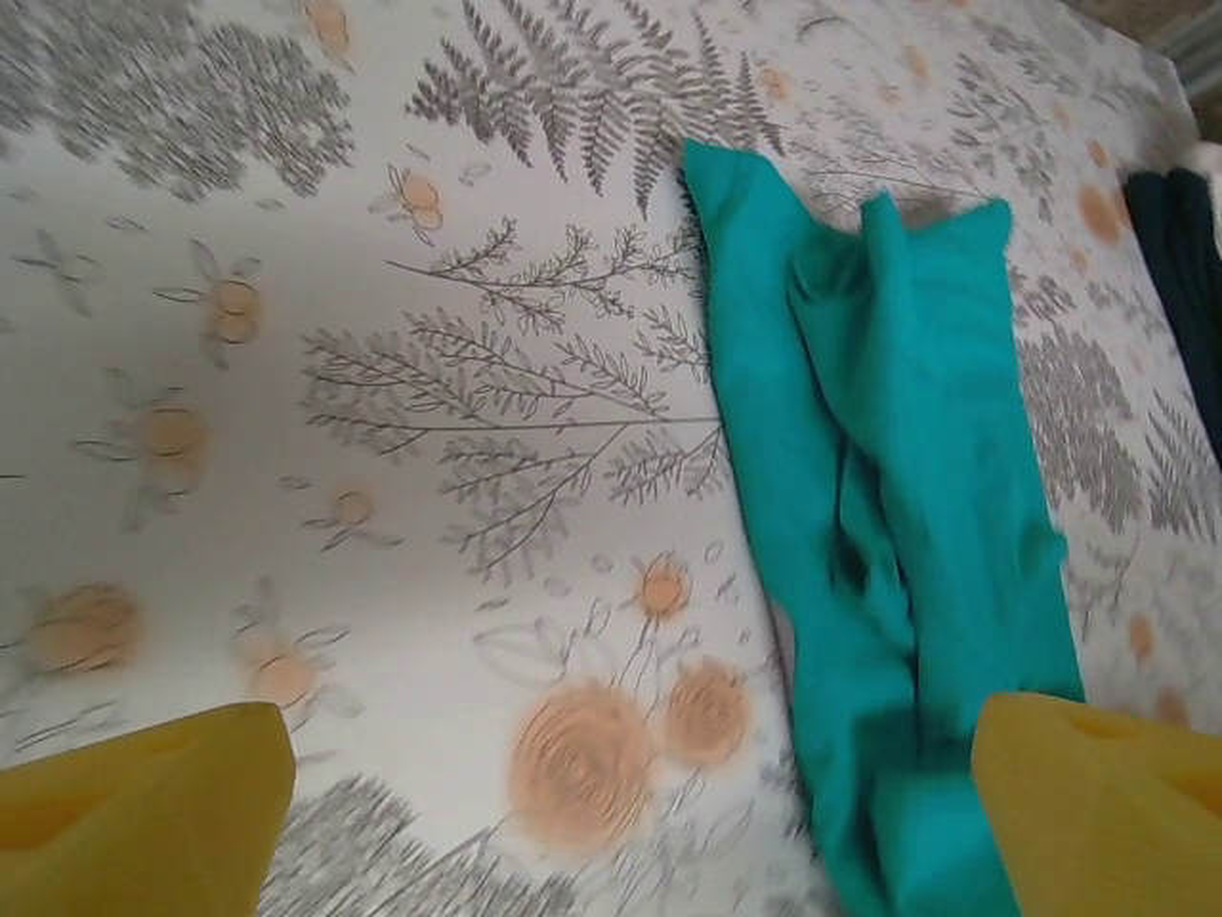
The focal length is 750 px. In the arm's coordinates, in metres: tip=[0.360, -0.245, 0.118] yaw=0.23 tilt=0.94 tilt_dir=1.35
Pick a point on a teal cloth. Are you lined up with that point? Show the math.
Teal cloth: pixel (909, 549)
Spot straight below the gripper: (417, 737)
Gap right in the picture: about 0.144 m
Gap up in the picture: about 0.056 m
Picture right, in the arm's axes = (cos(yaw), sin(yaw)) = (cos(0.23), sin(0.23)) = (0.974, 0.228)
Picture up, in the arm's axes = (-sin(yaw), cos(yaw)) = (-0.228, 0.974)
Move = gap right * picture right + gap up * picture up = 0.144 * (0.974, 0.228) + 0.056 * (-0.228, 0.974) = (0.127, 0.087) m
Target = tip + move = (0.360, -0.245) + (0.127, 0.087) = (0.487, -0.158) m
Distance to move = sqrt(0.127^2 + 0.087^2) = 0.154 m
Lined up (within 0.02 m)? 0.154 >= 0.02, so no
